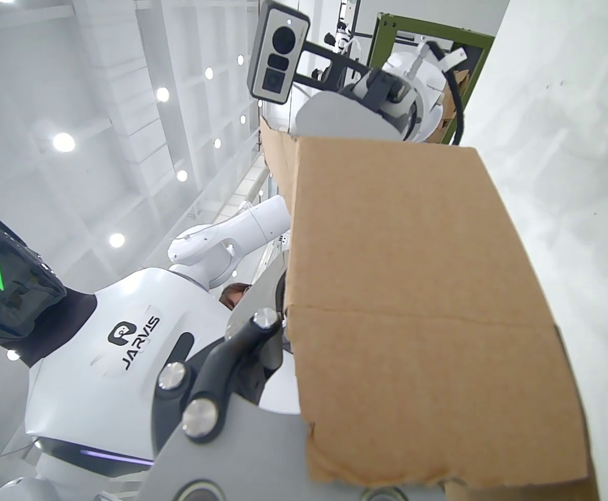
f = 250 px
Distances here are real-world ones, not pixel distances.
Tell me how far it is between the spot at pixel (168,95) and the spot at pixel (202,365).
Roughly 595cm.
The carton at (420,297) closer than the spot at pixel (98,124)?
Yes.
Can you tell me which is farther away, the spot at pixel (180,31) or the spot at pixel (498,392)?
The spot at pixel (180,31).
